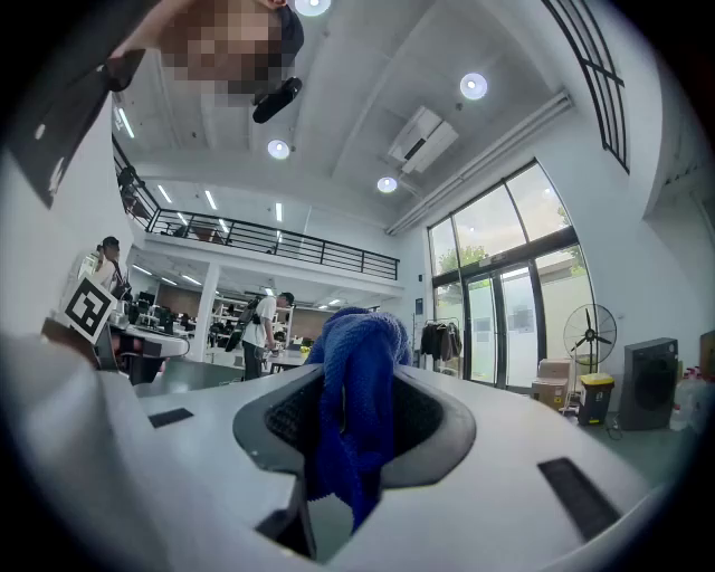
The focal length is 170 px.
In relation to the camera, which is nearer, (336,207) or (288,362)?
(288,362)

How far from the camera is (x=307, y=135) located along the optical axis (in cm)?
365.1

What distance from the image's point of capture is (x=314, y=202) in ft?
15.946

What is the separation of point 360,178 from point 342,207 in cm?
109.7

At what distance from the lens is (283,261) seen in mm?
3960

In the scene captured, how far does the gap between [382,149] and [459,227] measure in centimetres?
296.4

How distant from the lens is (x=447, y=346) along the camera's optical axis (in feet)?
10.597

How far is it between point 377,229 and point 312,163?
3034 mm

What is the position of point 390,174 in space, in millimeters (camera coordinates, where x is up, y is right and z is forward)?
(3292, 1043, 4614)

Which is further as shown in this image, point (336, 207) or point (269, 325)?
point (336, 207)

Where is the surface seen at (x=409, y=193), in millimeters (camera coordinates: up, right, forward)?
(2974, 1781, 5162)

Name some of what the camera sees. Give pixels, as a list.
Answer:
- cloth (355, 392)

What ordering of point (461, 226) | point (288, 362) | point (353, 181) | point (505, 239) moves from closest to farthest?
point (288, 362)
point (505, 239)
point (461, 226)
point (353, 181)

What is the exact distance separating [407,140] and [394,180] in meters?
1.070

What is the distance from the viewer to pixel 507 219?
2.722 meters

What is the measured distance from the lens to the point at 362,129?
3401 millimetres

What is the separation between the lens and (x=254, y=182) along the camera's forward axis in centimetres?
423.1

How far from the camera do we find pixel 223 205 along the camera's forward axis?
5186mm
